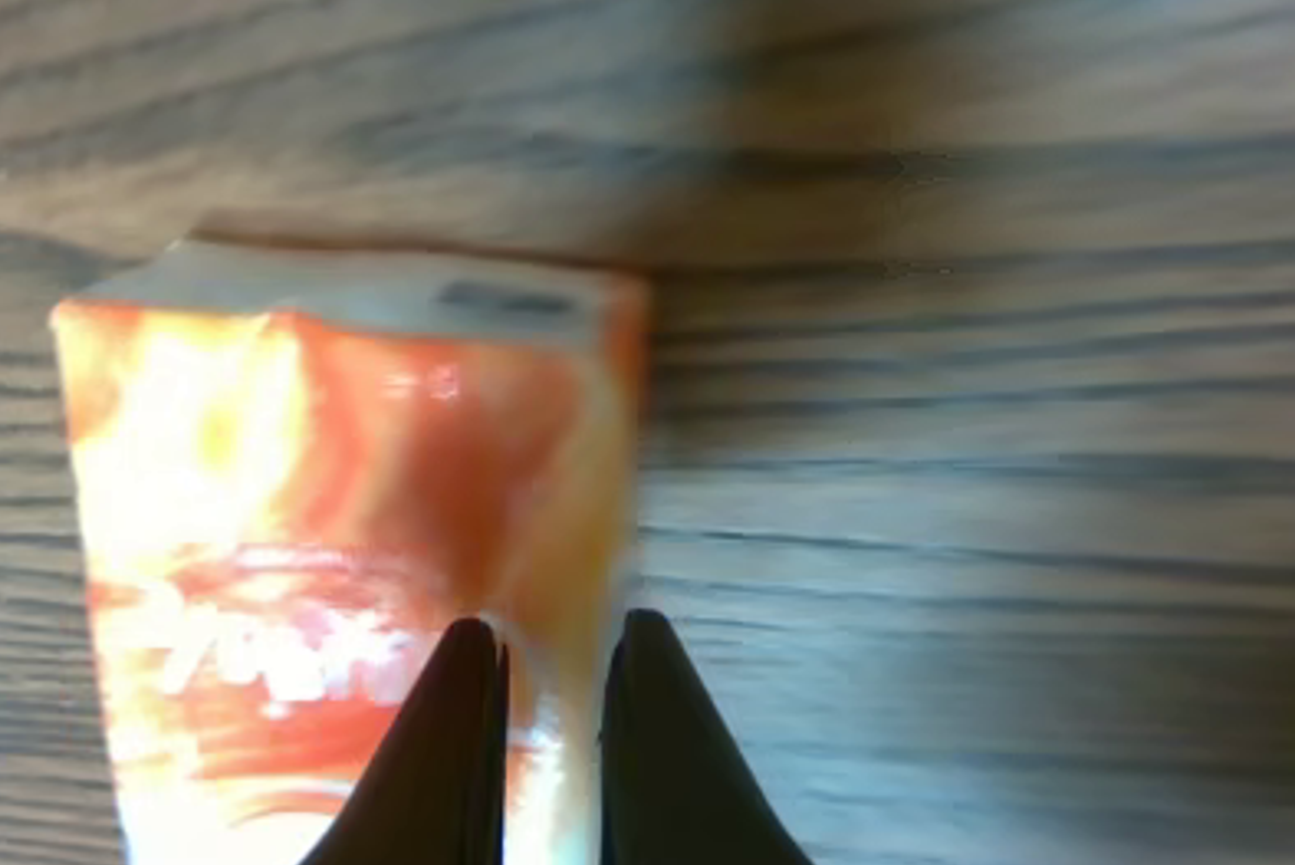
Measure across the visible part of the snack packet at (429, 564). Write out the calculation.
Physical size ~ 6.3 cm
Edges: (87, 564), (626, 564)
Size in pixels = 626 - 87 = 539 px
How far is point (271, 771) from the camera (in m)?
0.119
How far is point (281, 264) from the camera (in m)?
0.114
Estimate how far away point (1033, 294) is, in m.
0.099
